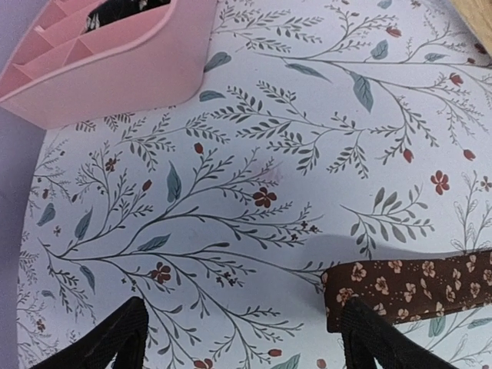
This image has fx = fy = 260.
> whats the distance to the pink divided tray seen at x=65, y=76 from the gripper fingers
19.6 cm
> Find the left/right offset of the fabric seen at x=403, y=290 relative to the tips of the gripper.
right 9.1 cm
> Looking at this photo, what's the depth of the fabric seen at x=403, y=290?
12.2 cm
